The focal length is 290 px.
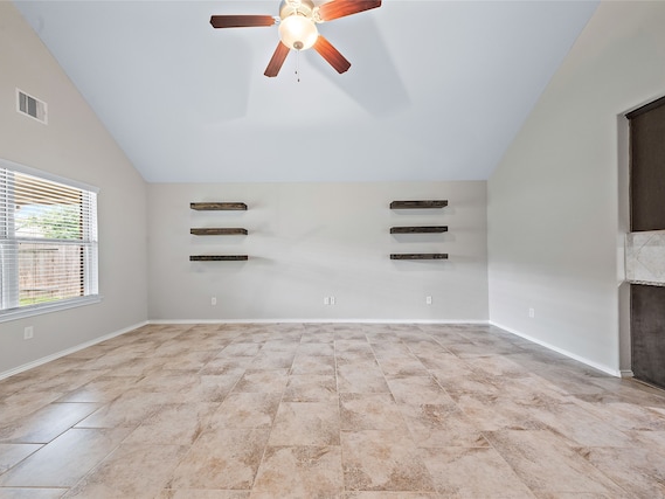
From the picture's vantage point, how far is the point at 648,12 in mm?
2608

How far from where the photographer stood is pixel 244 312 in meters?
5.08

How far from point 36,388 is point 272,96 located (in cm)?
407

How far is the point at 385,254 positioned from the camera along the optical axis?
5181 mm

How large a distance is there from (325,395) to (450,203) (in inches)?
160

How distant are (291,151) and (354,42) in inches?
70.7

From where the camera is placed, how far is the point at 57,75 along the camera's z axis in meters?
3.35

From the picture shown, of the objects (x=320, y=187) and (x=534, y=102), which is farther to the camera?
(x=320, y=187)

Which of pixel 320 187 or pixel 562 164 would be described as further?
pixel 320 187

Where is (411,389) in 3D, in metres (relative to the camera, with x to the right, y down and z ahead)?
(0.71, 1.27, 2.62)

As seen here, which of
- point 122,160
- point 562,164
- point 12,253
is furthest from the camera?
point 122,160

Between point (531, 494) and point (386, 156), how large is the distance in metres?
4.27

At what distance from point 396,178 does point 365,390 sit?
12.1 feet

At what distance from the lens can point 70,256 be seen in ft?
12.0

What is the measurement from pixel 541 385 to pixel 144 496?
318 centimetres

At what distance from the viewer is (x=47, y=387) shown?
2558mm

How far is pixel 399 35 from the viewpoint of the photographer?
3228mm

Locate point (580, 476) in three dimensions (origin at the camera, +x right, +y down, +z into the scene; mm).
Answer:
(1353, 1244, 1634)

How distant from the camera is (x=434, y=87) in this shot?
377 centimetres

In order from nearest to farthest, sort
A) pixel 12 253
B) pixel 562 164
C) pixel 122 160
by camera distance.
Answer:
1. pixel 12 253
2. pixel 562 164
3. pixel 122 160

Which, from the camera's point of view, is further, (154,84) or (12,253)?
(154,84)

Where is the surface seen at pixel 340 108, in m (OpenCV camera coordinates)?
(0.10, -1.98, 4.01)

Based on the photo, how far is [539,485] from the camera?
61.4 inches
